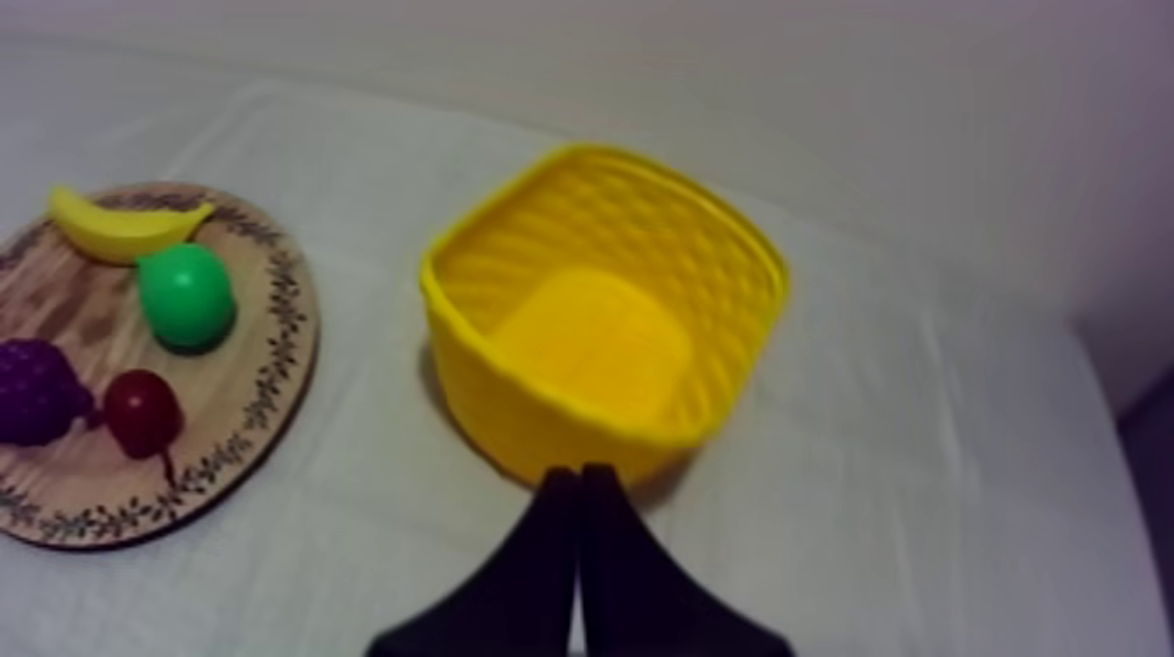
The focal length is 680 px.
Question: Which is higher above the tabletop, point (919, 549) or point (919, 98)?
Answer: Point (919, 98).

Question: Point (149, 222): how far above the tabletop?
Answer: Approximately 31 mm.

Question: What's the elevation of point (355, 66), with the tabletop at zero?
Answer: Approximately 19 mm.

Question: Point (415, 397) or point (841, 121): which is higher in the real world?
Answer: Point (841, 121).

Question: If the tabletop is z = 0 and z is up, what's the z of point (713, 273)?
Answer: Approximately 56 mm.

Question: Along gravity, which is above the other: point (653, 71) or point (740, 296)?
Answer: Point (653, 71).

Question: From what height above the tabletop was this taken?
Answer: Approximately 364 mm.

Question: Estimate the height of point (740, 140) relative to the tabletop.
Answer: Approximately 54 mm.

